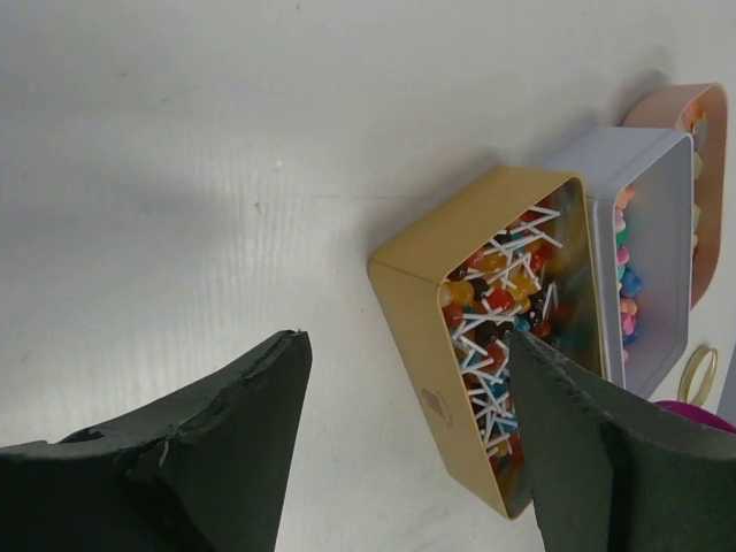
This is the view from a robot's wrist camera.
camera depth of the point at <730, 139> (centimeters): 48.4
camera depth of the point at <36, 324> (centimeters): 17.6
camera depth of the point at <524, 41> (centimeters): 27.6
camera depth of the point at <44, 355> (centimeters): 18.0
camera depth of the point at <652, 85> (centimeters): 36.6
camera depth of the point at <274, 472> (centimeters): 11.6
